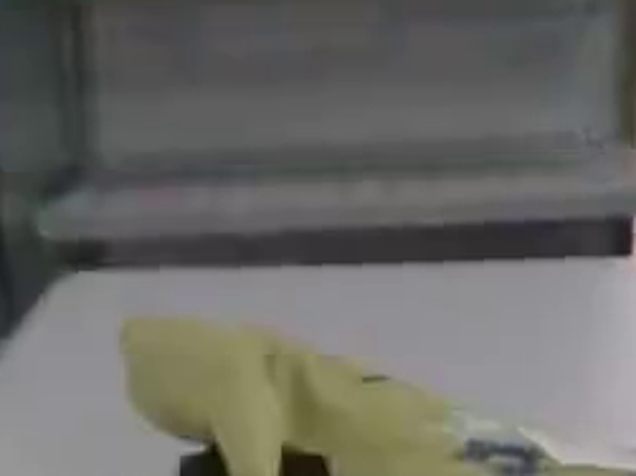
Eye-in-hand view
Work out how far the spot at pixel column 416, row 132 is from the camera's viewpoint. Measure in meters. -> 1.463
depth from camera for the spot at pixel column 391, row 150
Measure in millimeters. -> 1397
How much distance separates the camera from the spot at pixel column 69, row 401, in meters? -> 0.425
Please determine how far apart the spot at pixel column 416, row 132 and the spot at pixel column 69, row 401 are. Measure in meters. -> 1.109
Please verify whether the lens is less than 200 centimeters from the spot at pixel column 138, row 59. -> yes
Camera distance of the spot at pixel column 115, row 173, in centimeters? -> 132.1
